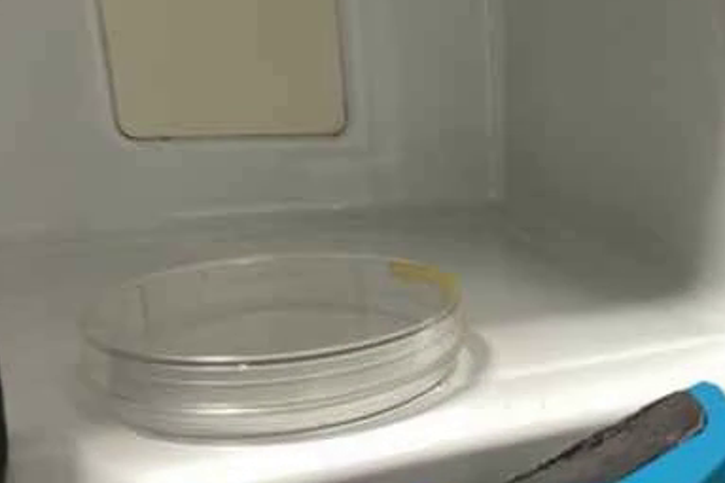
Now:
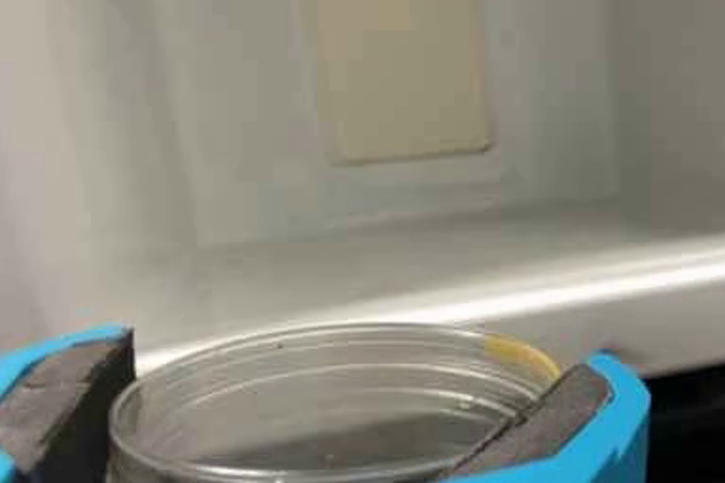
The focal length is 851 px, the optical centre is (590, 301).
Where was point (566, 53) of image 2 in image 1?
[447, 25]
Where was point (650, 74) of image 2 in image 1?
[553, 68]
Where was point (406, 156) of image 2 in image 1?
[227, 136]
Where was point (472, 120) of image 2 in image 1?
[319, 97]
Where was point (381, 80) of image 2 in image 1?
[197, 34]
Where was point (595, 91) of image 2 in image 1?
[479, 76]
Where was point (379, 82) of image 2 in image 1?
[194, 36]
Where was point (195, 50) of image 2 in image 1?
out of view
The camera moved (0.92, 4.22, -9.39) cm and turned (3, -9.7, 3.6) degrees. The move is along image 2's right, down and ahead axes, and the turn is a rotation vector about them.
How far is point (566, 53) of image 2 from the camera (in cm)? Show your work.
Same point in image 1: (447, 25)
Lens distortion: small
Without the rotation = (447, 25) rotated by (-3, 9.7, -3.6) degrees = (578, 82)
Shift in y = 82 - 53 = 29 px
Pixels from centre = 82 - 301 = -219 px
Depth = (focal length * move down - pixels from centre * move ahead) / shift = (851 * 4.22 - (-219) * (-9.39)) / 29 = (3591.22 - 2056.41) / 29 = 1534.81 / 29 = 52.9 cm
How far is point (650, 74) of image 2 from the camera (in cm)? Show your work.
Same point in image 1: (553, 68)
Lens distortion: small
Without the rotation = (553, 68) rotated by (-3, 9.7, -3.6) degrees = (684, 112)
Shift in y = 112 - 74 = 38 px
Pixels from centre = 112 - 301 = -189 px
Depth = (focal length * move down - pixels from centre * move ahead) / shift = (851 * 4.22 - (-189) * (-9.39)) / 38 = (3591.22 - 1774.71) / 38 = 1816.51 / 38 = 47.8 cm
